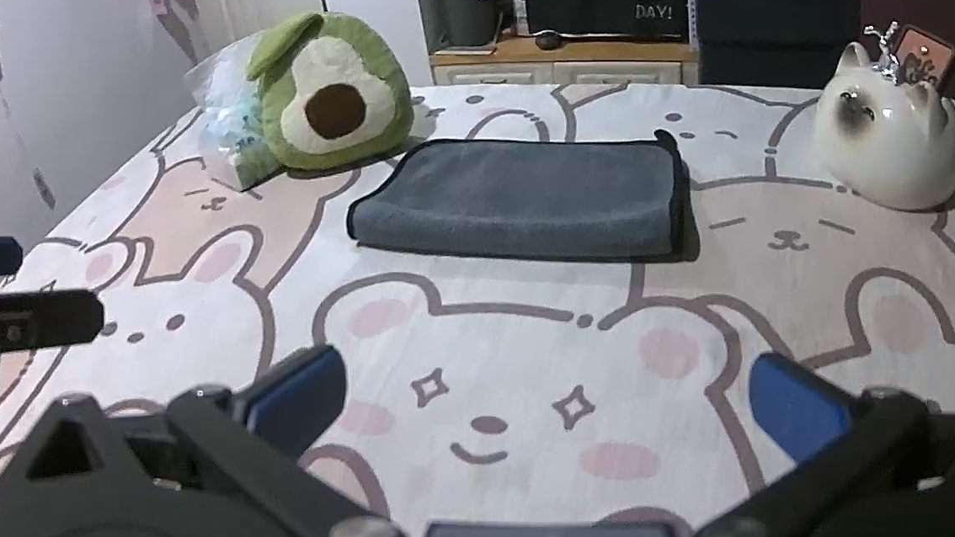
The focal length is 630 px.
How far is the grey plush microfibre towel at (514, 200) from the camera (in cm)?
57.3
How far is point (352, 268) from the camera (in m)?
0.54
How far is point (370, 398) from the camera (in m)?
0.41
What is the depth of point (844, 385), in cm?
37.9
